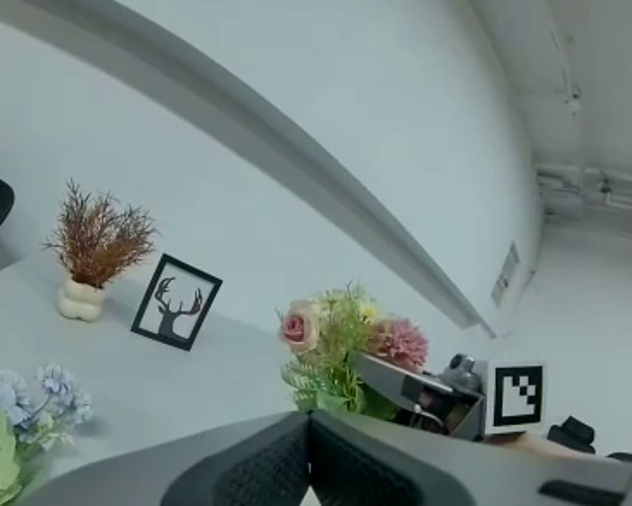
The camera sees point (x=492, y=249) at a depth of 178.4 centimetres.
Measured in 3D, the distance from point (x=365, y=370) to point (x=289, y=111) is 82.8 centimetres.
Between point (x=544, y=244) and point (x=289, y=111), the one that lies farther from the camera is point (x=544, y=244).
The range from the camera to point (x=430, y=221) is 128.5 centimetres.
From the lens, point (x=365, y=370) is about 21.3 centimetres away.
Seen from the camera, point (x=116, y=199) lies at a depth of 70.3 centimetres.
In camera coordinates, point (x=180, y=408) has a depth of 36.5 centimetres.
